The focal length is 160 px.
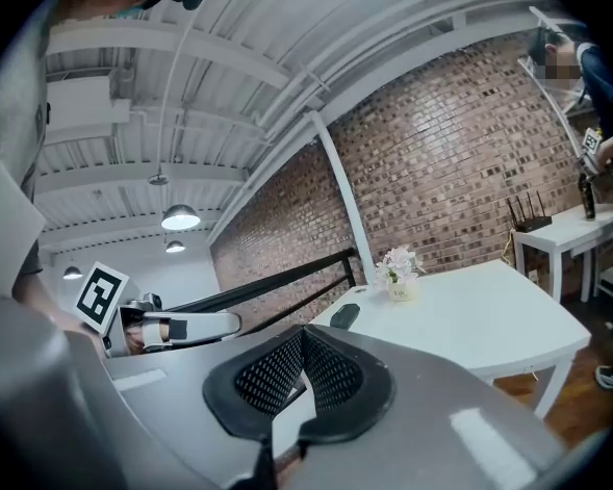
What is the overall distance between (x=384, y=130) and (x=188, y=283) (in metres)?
5.969

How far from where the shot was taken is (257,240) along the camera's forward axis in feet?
9.195

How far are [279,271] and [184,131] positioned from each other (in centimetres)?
241.9

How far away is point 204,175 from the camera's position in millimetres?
2116

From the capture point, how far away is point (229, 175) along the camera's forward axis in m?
2.470

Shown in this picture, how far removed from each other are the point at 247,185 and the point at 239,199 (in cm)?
52.2

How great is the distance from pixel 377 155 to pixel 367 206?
487mm

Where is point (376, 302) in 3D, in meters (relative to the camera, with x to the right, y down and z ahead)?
(0.294, 0.240, 0.608)

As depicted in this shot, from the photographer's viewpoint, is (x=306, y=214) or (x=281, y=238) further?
(x=281, y=238)

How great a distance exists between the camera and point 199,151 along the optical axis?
6.151 feet

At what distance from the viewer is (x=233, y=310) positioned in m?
4.384

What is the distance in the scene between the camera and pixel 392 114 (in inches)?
42.57

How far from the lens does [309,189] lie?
6.088 feet

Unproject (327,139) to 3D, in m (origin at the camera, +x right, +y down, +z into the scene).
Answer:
(0.214, -1.063, 1.413)

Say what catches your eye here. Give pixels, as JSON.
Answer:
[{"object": "glasses case", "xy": [345, 317]}]

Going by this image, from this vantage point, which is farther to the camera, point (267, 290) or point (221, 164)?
point (221, 164)

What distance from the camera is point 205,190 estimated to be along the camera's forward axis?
2.934 m

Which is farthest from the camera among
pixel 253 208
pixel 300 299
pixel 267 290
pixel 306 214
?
pixel 253 208
